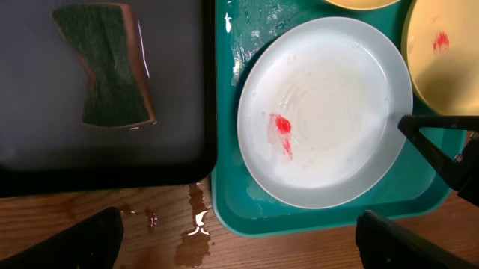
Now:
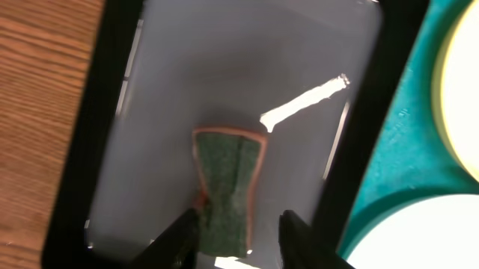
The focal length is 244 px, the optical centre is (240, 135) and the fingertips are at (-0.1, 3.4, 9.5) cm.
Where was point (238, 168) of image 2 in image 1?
[107, 35]
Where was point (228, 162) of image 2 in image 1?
[93, 30]
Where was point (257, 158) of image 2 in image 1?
[124, 24]
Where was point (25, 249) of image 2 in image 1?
out of view
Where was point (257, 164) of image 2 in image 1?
[126, 30]
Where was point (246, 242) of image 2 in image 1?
[146, 107]
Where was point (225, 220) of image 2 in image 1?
[115, 89]
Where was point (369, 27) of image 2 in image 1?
out of view
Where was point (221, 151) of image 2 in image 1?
[82, 21]
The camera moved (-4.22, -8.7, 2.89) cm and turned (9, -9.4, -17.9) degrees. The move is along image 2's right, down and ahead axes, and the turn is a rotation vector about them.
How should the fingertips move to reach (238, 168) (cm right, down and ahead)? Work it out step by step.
In image 1: (107, 35)
Lens distortion: small
With the camera's turn undone = (107, 35) rotated by (-9, 9.4, 17.9) degrees = (187, 56)
Disparity in y = 56 − 168 = -112 px
Pixels from centre = 56 − 135 = -79 px
Depth = (focal length × move down − pixels from centre × move ahead) / disparity = (244 × (-8.7) − (-79) × 2.89) / (-112) = (-2122.8 − (-228.31)) / (-112) = -1894.49 / (-112) = 16.9 cm
Right of the camera = (x − centre x) × depth / focal length = (238 − 240) × 16.9 / 244 = -0.1 cm
Down from the camera = (y − centre y) × depth / focal length = (168 − 135) × 16.9 / 244 = 2.3 cm
From the fingertips = (right, down, depth) − fingertips = (-0.1, 2.3, 16.9) − (-0.1, 3.4, 9.5) = (0.0, -1.1, 7.4) cm
Would the fingertips close on that exact spot? no
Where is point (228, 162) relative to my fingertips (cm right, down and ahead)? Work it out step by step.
In image 1: (93, 30)
Lens distortion: small
With the camera's turn undone = (93, 30) rotated by (-9, 9.4, 17.9) degrees = (177, 49)
Disparity in y = 49 − 162 = -113 px
Pixels from centre = 49 − 135 = -86 px
Depth = (focal length × move down − pixels from centre × move ahead) / disparity = (244 × (-8.7) − (-86) × 2.89) / (-113) = (-2122.8 − (-248.54)) / (-113) = -1874.26 / (-113) = 16.6 cm
Right of the camera = (x − centre x) × depth / focal length = (228 − 240) × 16.6 / 244 = -0.8 cm
Down from the camera = (y − centre y) × depth / focal length = (162 − 135) × 16.6 / 244 = 1.8 cm
From the fingertips = (right, down, depth) − fingertips = (-0.8, 1.8, 16.6) − (-0.1, 3.4, 9.5) = (-0.7, -1.6, 7.1) cm
Would the fingertips close on that exact spot? no
